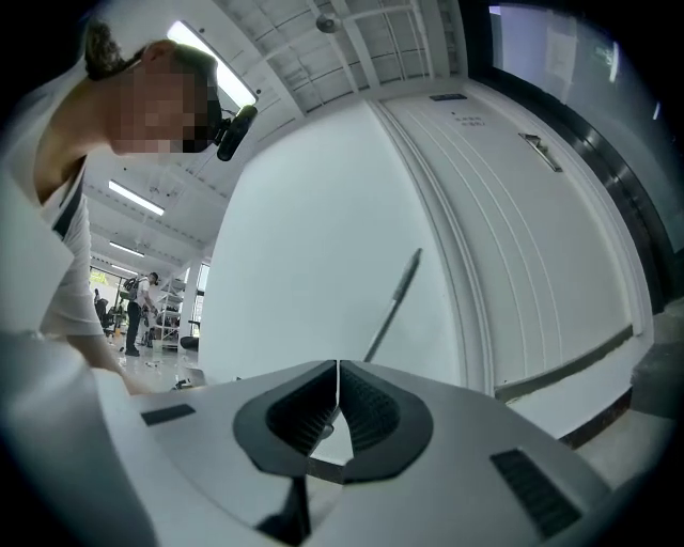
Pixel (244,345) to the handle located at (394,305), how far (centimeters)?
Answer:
66.9 centimeters
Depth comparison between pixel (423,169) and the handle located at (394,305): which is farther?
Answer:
Pixel (423,169)
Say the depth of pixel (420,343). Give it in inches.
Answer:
15.4 inches
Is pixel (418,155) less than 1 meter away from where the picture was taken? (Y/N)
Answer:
Y
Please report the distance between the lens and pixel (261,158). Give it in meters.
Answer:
1.268 meters
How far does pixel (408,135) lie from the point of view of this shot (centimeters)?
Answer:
67.3 centimeters
